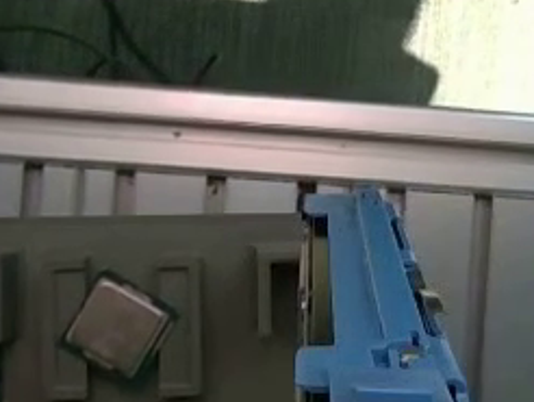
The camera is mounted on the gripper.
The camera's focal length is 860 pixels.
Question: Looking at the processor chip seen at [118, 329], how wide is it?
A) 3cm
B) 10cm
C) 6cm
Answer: A

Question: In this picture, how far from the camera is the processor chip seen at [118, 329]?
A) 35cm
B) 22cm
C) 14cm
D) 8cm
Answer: A

